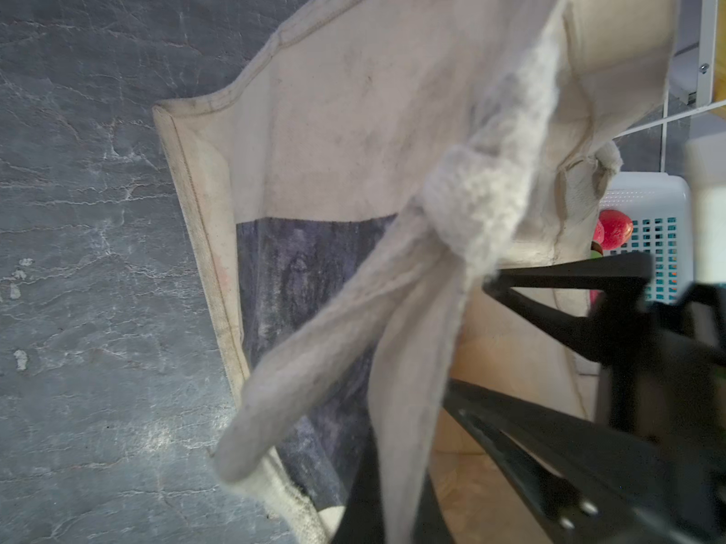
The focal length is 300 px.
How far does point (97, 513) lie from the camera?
0.270 metres

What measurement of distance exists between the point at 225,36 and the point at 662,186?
0.534m

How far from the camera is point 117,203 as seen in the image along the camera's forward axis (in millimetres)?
263

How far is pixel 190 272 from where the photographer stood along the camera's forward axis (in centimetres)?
28.3

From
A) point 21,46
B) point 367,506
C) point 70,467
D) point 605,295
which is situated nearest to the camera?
point 367,506

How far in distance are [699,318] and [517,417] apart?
0.279ft

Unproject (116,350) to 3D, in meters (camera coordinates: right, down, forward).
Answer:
(-0.202, 0.061, 0.269)

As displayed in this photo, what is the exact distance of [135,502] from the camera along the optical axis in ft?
0.915

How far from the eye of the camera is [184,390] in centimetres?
28.7

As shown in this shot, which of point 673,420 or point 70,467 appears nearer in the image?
point 673,420

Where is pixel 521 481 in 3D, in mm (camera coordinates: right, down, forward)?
(65, 80, 121)

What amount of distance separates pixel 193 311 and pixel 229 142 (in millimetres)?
143

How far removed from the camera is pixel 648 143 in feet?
1.703

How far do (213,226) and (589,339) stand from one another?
0.968 feet

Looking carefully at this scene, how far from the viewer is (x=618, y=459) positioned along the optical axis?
0.086 metres

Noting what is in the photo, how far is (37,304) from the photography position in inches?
9.86

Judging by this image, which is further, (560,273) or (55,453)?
(55,453)

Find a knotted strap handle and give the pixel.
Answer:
[476, 197]
